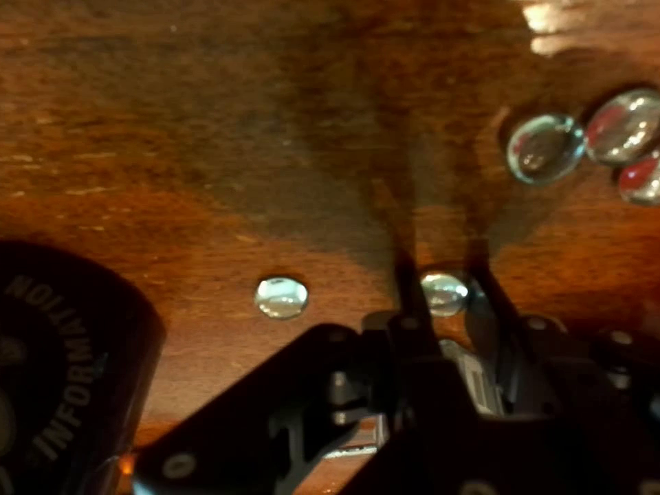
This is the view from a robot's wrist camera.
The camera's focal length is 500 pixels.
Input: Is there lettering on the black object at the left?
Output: Yes, the black object at the left has the word "INFORMATION" on it.
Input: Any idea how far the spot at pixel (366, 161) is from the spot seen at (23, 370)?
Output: 10.7 centimeters.
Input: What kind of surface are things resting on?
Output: They are resting on a shiny reddish-brown wooden surface.
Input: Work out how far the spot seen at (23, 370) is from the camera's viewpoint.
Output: 13.8 centimeters.
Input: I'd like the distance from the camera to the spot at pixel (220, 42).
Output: 11.6 centimeters.
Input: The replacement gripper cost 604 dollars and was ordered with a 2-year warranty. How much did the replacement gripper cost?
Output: The replacement gripper cost 604 dollars.
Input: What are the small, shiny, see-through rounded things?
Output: They look like clear glass pebbles or gems.
